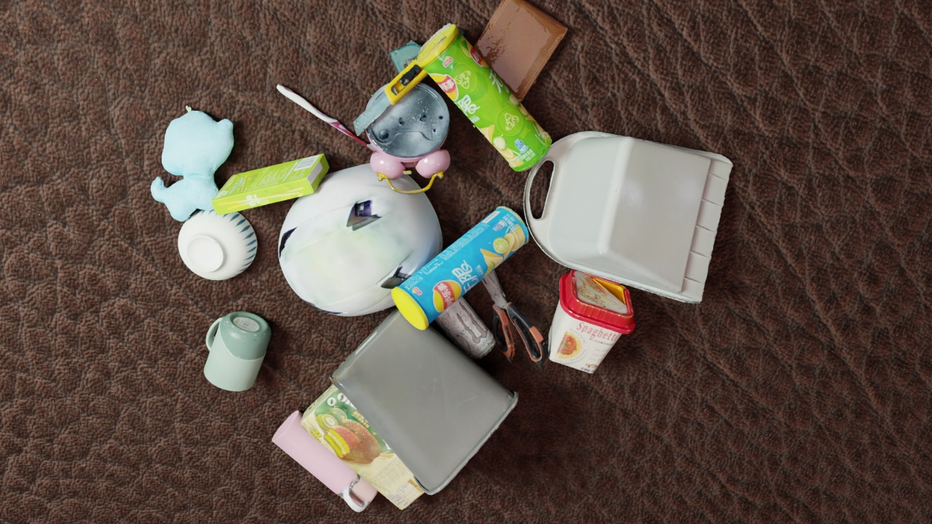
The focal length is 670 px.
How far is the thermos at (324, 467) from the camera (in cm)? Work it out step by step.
Edge pixels: (282, 423), (367, 507)
Real size across the line of sight: about 20.3 cm
Size in the image = sqrt((367 - 282)^2 + (507 - 423)^2) = 120 px
Depth = focal length * real size / size in the image = 670 * 20.3 / 120 = 113.3 cm
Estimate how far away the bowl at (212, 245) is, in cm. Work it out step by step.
Edge pixels: (177, 245), (257, 245)
Real size across the line of sight: about 12.3 cm
Size in the image = 257 - 177 = 80 px
Depth = focal length * real size / size in the image = 670 * 12.3 / 80 = 103.0 cm
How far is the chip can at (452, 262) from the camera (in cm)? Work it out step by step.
Edge pixels: (402, 314), (523, 220)
Real size across the line of sight: about 22.0 cm
Size in the image = sqrt((523 - 402)^2 + (314 - 220)^2) = 153 px
Depth = focal length * real size / size in the image = 670 * 22.0 / 153 = 96.3 cm
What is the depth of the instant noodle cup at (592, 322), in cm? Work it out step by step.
Edge pixels: (605, 279), (576, 369)
Real size across the line of sight: about 14.5 cm
Size in the image = sqrt((605 - 576)^2 + (369 - 279)^2) = 95 px
Depth = focal length * real size / size in the image = 670 * 14.5 / 95 = 102.3 cm
